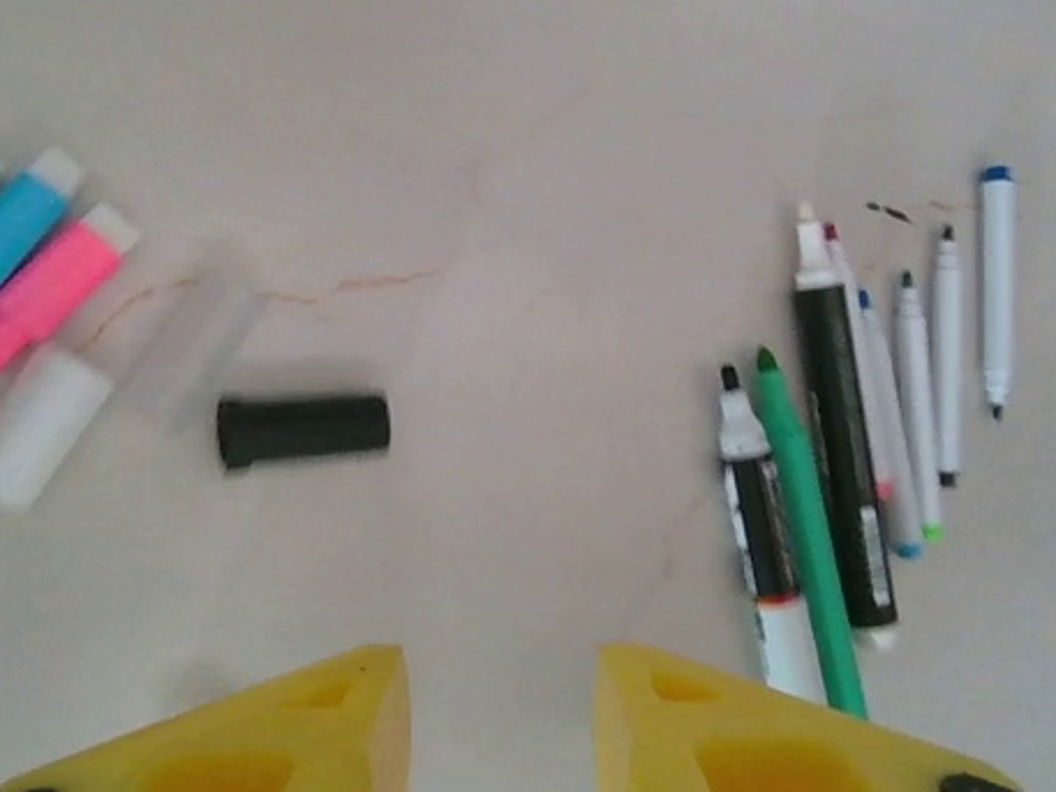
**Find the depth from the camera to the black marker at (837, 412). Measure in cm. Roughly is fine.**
27 cm.

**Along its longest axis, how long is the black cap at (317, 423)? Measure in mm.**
39 mm.

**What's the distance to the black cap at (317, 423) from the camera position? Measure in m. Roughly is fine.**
0.20 m.

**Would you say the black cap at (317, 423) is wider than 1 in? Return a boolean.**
False

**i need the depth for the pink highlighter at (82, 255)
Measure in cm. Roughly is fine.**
19 cm.

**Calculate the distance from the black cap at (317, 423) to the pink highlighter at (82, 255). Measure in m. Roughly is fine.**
0.06 m.

